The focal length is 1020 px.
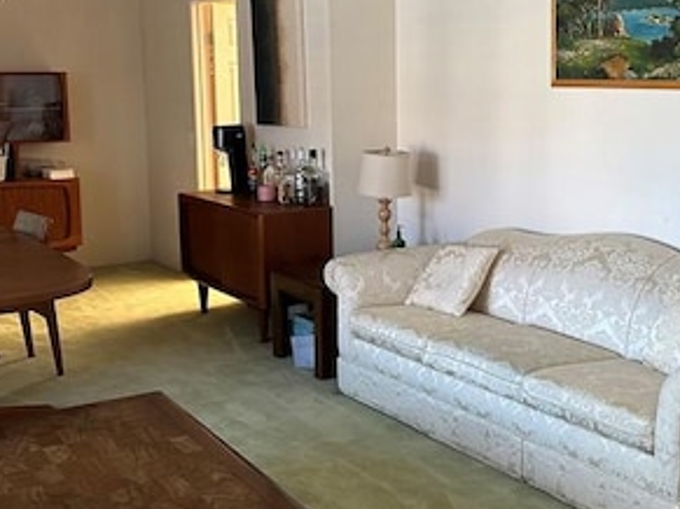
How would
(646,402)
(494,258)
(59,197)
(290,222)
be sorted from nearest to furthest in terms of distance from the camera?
(646,402) < (494,258) < (290,222) < (59,197)

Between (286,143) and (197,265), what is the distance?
36.4 inches

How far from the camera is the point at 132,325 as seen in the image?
6080 millimetres

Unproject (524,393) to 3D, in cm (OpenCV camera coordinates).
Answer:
(65, 49, 359)

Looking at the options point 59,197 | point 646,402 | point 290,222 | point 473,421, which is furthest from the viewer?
point 59,197

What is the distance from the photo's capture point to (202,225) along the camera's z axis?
20.1ft

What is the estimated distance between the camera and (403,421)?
170 inches

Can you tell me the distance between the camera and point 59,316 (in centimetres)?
638

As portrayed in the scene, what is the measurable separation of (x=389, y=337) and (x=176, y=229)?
3569 mm

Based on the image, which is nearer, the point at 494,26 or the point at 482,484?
the point at 482,484

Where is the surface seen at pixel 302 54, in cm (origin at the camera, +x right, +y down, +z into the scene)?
(-21, -112, 569)

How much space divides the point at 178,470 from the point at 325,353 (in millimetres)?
2121

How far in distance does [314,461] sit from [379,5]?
106 inches

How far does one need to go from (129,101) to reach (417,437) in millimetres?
4523

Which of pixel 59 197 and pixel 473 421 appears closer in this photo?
pixel 473 421

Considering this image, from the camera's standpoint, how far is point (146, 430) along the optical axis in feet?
10.3

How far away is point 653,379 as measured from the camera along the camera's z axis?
11.4 feet

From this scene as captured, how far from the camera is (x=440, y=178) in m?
5.47

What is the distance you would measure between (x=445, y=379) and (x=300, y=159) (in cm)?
224

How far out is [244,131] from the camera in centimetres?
634

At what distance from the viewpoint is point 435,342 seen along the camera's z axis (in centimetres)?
408

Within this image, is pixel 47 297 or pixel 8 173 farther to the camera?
pixel 8 173

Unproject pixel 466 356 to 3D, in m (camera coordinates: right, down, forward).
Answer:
(0.49, 0.39, 3.90)
